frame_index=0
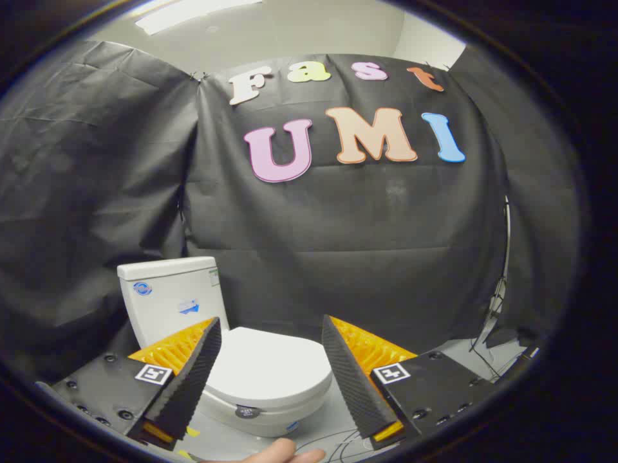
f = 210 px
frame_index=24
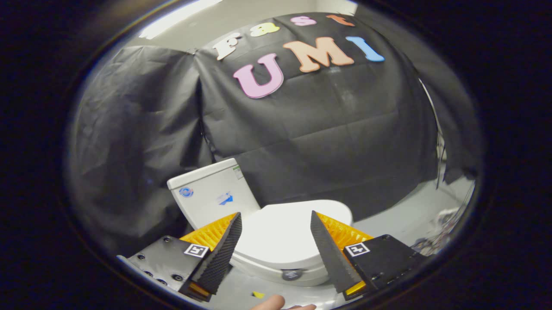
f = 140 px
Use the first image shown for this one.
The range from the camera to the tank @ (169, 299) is 47.9 cm.
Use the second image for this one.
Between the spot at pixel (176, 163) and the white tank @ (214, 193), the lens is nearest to the white tank @ (214, 193).
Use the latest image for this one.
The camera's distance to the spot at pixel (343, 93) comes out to 58.7 cm.
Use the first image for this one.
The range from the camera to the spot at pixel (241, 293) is 84.8 cm.
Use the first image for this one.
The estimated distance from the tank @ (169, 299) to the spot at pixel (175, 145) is 81.0 cm.
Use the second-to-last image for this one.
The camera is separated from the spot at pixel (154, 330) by 40.5 cm.
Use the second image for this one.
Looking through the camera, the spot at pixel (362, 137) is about 61.4 cm away.
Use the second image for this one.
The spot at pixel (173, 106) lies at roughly 64.5 cm from the camera.
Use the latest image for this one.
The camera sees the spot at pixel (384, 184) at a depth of 62.7 cm.
